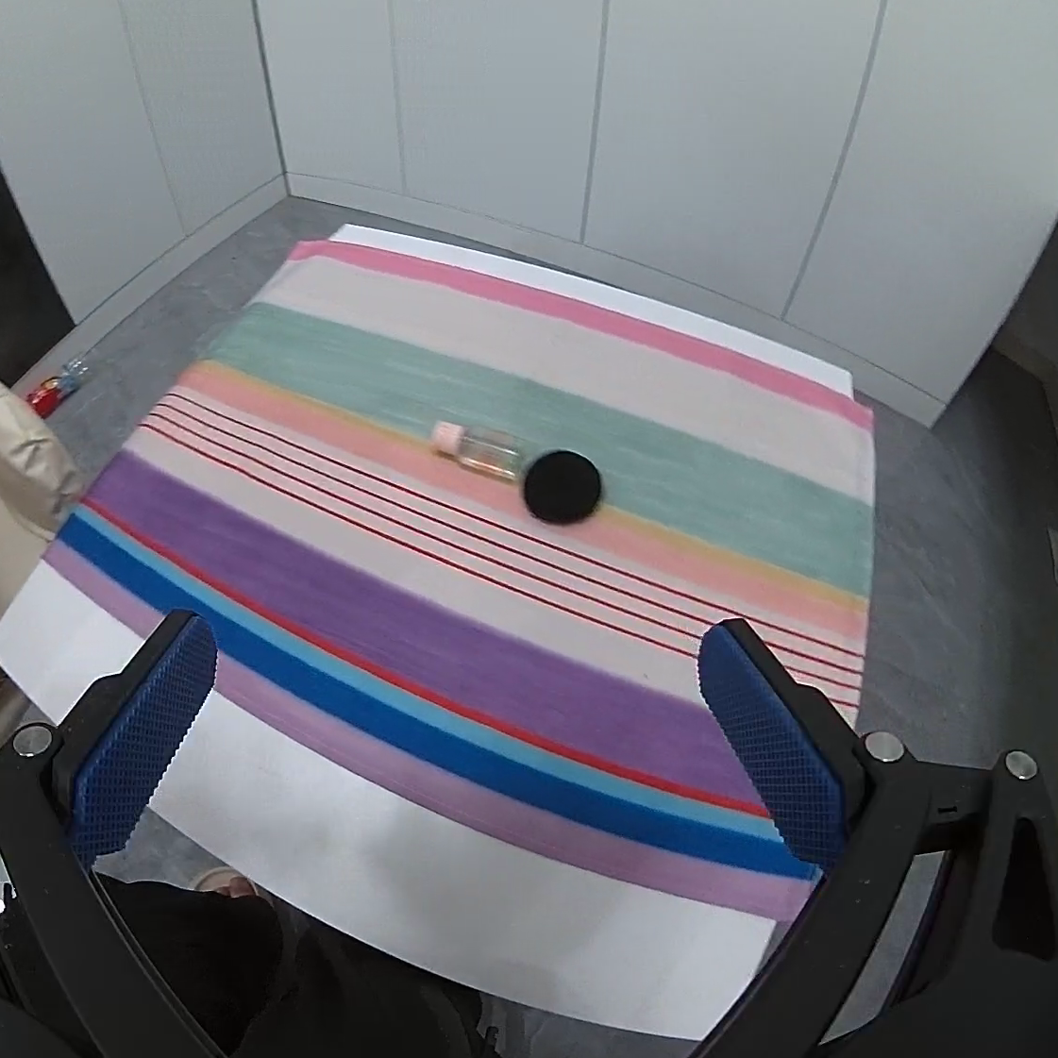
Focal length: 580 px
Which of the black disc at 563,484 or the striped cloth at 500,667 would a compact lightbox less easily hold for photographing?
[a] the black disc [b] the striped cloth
[b]
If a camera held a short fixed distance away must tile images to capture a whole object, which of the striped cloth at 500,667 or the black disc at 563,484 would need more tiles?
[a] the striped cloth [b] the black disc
[a]
